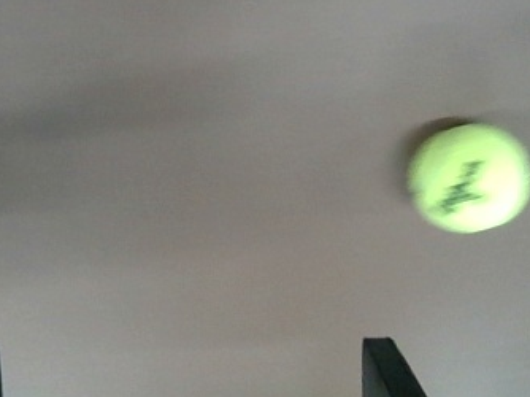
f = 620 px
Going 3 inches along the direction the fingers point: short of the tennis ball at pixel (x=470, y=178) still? yes
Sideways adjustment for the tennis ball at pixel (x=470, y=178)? 16.0 centimetres right
